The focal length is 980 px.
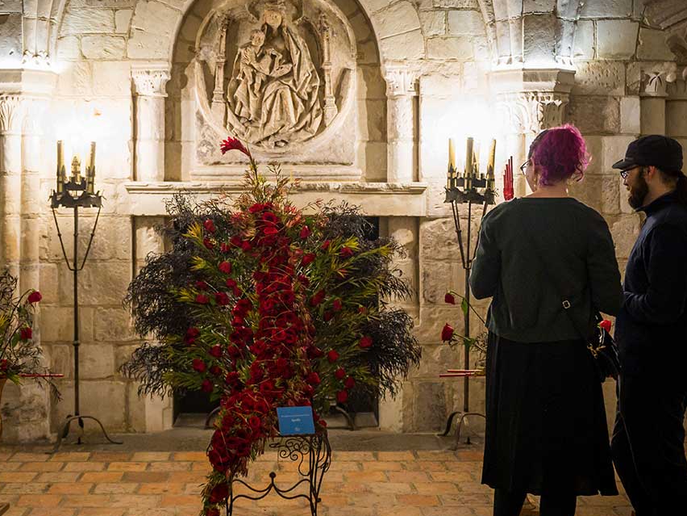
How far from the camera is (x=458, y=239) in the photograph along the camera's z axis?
658 centimetres

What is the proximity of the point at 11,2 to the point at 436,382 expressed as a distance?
3.78 meters

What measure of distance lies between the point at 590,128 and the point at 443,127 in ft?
3.22

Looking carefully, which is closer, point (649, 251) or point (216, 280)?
point (649, 251)

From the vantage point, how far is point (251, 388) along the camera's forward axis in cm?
413

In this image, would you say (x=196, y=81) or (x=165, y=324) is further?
(x=196, y=81)

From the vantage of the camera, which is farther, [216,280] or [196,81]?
[196,81]

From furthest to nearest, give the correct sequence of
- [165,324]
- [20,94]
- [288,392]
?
[20,94] > [165,324] > [288,392]

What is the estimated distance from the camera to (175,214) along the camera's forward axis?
20.3 feet

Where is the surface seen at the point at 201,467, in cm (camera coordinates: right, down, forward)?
(-83, 122, 571)

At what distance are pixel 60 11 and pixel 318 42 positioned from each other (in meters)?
1.78

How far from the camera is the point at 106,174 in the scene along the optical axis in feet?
21.7

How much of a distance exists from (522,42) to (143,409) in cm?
351

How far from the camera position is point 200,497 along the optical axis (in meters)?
5.04

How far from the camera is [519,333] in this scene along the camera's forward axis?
11.0ft

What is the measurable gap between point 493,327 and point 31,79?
159 inches

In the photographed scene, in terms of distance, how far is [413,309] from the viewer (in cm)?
681

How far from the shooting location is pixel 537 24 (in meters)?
6.52

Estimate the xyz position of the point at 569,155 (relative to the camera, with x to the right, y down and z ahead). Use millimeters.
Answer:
(769, -349, 3423)

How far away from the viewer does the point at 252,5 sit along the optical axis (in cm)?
687

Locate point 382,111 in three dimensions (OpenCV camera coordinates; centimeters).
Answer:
(27, -102, 693)

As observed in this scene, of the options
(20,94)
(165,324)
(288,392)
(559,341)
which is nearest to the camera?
(559,341)

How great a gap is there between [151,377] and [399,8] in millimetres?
3177
